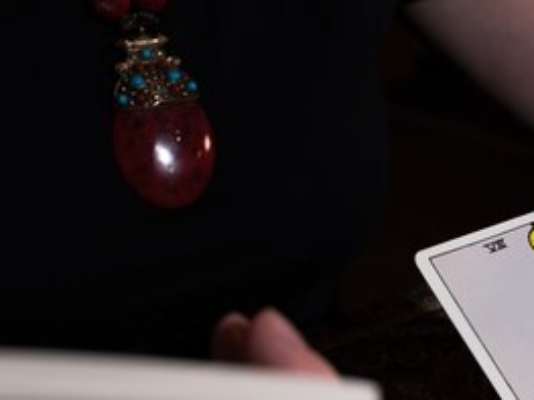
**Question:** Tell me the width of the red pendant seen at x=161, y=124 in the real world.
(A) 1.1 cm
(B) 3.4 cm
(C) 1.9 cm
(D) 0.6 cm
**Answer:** (B)

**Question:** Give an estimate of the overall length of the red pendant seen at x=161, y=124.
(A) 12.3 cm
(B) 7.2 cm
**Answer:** (B)

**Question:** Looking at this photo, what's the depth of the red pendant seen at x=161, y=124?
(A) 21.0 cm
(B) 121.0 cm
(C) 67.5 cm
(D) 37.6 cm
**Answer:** (C)

